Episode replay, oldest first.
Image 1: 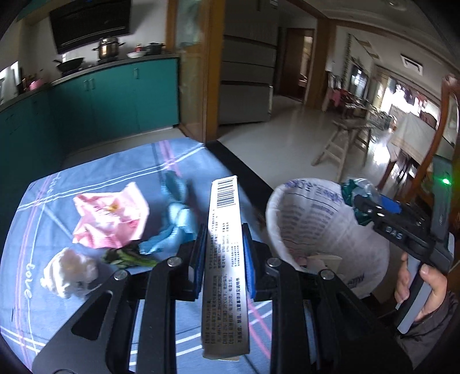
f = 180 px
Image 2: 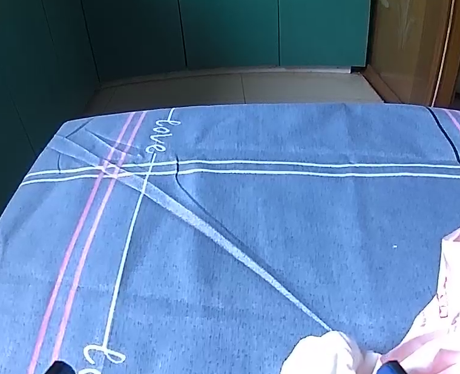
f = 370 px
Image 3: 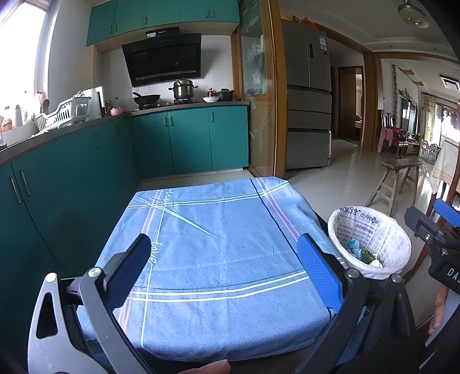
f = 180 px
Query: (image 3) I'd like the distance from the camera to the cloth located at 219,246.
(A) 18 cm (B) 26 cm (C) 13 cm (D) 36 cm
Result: D
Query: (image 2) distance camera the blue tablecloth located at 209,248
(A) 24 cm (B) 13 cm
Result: A
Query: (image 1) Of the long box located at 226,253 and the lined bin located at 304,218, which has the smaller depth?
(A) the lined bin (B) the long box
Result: B
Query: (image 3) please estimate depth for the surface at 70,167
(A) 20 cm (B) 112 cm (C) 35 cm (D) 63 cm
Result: D
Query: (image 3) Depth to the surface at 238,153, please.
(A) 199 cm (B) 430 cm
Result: A
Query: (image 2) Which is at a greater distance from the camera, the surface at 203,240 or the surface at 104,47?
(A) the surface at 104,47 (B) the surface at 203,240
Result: A
